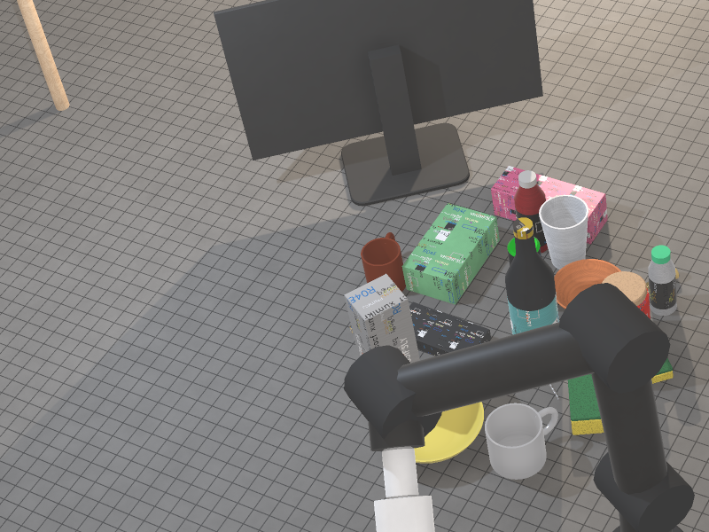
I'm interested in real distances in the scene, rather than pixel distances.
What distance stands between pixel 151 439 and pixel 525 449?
0.629 metres

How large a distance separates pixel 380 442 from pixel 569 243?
2.392 ft

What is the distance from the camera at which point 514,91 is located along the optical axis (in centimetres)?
314.8

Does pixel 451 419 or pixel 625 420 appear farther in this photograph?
pixel 451 419

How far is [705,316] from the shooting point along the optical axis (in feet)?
9.396

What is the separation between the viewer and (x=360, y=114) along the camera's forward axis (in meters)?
3.131

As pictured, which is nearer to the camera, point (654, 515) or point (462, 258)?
point (654, 515)

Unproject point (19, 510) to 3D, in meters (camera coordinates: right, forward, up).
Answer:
(-0.534, 2.808, -0.389)

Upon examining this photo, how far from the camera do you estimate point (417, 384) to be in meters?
2.305

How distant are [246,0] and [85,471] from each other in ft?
4.036

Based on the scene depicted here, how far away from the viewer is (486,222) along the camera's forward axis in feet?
9.881

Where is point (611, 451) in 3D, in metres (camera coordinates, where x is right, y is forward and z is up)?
(0.340, 2.326, -0.245)

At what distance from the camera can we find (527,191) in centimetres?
293.5

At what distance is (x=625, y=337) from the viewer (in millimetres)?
2120

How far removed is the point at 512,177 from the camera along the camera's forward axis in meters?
3.073

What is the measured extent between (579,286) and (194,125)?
88.3cm

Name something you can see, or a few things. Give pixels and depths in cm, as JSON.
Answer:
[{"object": "sponge", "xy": [584, 406], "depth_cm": 272.1}, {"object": "mug", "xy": [384, 260], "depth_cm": 303.3}]
